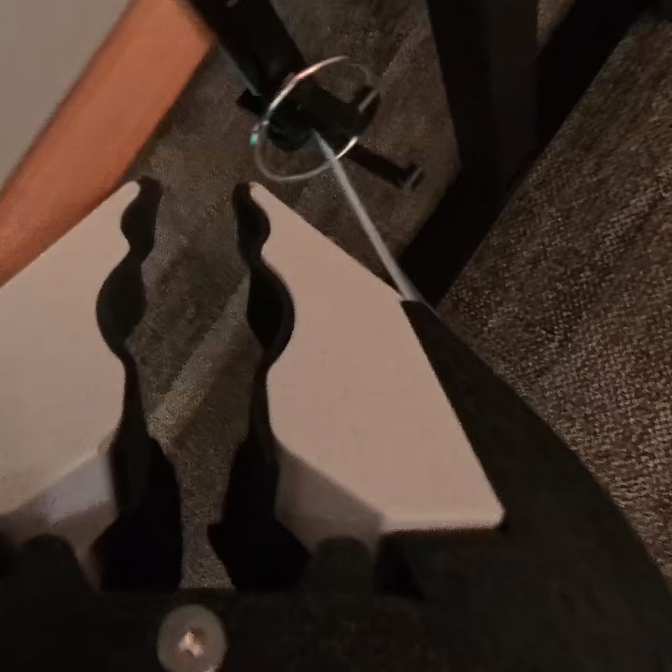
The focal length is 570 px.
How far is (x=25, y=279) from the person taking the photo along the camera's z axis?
0.293 ft

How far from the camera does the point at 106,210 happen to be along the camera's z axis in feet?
0.35

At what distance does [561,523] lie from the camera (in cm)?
7.4

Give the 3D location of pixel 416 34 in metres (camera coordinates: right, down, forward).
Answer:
(0.119, -0.468, 0.874)

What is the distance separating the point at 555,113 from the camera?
2.592 ft

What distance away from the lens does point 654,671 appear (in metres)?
0.06

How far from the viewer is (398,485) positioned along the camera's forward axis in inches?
2.90

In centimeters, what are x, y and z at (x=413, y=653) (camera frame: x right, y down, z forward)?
(0.5, 2.6, 5.6)

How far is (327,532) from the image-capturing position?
0.07 metres

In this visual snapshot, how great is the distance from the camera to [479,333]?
77.8 centimetres

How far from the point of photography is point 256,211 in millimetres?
117

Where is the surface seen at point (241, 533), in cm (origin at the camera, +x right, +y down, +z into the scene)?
(-13.8, 26.0, 81.1)
